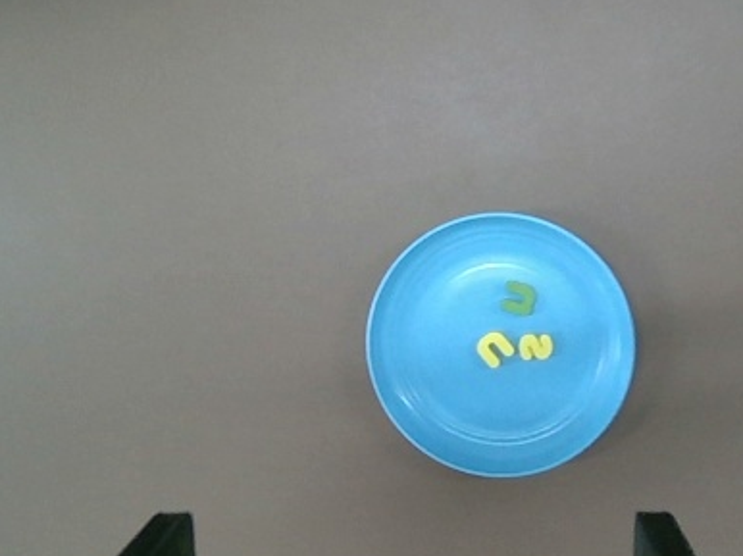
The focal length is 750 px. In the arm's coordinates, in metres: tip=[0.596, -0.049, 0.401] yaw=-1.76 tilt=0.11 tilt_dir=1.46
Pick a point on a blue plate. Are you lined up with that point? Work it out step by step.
Blue plate: pixel (499, 320)
Where the gripper would land: (509, 277)
Gap right in the picture ≈ -0.007 m
Gap up in the picture ≈ -0.033 m
Picture right, in the arm's axes = (cos(yaw), sin(yaw)) = (cos(-1.76), sin(-1.76)) = (-0.188, -0.982)
Picture up, in the arm's axes = (-sin(yaw), cos(yaw)) = (0.982, -0.188)
Move = gap right × picture right + gap up × picture up = -0.007 × (-0.188, -0.982) + (-0.033) × (0.982, -0.188) = (-0.031, 0.013) m
Target = tip + move = (0.596, -0.049) + (-0.031, 0.013) = (0.565, -0.036) m
Distance to move = √((-0.031)² + 0.013²) = 0.034 m
Lined up (within 0.02 m)? 0.034 ≥ 0.02, so no
